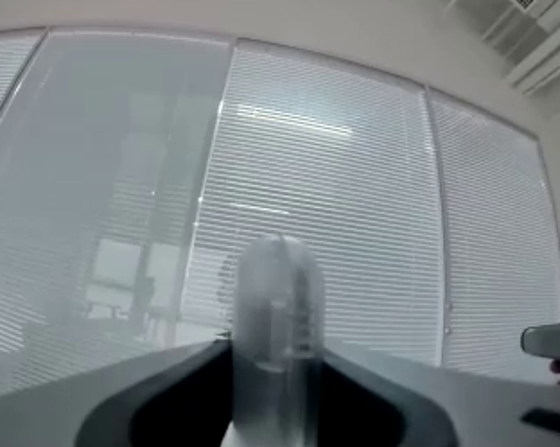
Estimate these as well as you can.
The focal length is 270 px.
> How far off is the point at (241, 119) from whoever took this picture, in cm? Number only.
100.8
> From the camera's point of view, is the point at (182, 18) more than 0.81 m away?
Yes.
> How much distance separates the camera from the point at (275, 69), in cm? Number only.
109.3
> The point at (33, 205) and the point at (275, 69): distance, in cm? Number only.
113.0
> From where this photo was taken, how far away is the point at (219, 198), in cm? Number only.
92.8
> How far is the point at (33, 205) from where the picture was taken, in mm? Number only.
760
